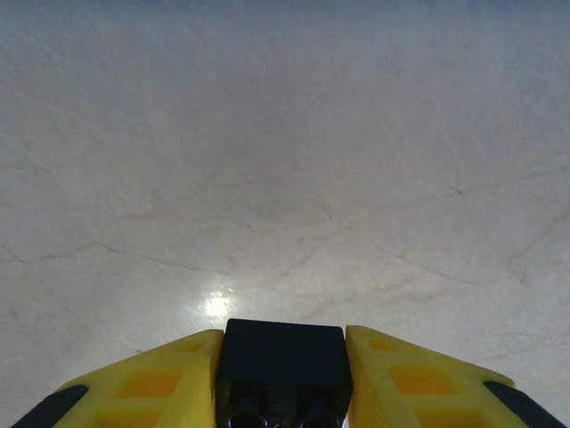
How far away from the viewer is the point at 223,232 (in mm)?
158

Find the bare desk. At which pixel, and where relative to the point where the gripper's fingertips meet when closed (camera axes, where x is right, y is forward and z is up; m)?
(285, 161), offset (0.002, 0.058, 0.058)

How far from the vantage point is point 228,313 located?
17.1cm

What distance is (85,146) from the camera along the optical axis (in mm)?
143

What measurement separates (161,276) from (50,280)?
0.05 m

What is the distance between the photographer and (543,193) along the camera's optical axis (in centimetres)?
16.2

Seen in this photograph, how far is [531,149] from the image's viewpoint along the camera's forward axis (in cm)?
15.5

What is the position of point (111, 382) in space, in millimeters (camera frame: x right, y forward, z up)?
(-31, 64, -31)

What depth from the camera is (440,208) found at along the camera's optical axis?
0.16 metres

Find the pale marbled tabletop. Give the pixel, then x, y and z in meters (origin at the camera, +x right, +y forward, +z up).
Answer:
(355, 197), at (0.034, 0.157, 0.008)

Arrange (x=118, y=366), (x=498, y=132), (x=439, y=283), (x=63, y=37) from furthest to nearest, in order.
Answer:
(x=439, y=283), (x=498, y=132), (x=63, y=37), (x=118, y=366)

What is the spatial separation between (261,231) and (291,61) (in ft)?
0.24

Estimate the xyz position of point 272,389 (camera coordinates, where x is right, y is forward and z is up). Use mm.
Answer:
(-2, 77, -39)

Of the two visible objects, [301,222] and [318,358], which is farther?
[301,222]

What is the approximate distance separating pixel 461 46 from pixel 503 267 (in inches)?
4.19

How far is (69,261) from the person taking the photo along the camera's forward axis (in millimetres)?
157

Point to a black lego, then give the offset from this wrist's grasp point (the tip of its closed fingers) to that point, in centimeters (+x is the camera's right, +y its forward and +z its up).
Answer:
(283, 374), offset (0.0, -1.5, 0.0)

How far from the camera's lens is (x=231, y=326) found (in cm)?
8.8

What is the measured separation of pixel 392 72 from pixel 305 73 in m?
0.04

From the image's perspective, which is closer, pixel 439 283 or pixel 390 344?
pixel 390 344
